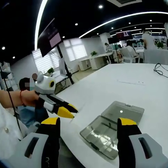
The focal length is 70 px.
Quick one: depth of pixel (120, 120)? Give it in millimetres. 118 millimetres
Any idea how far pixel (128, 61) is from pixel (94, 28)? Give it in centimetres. 386.1 centimetres
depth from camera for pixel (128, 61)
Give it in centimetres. 177.8 centimetres
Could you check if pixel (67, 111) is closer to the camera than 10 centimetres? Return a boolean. False
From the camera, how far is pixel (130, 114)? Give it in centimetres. 24.4 centimetres
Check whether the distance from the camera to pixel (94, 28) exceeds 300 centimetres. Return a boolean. True
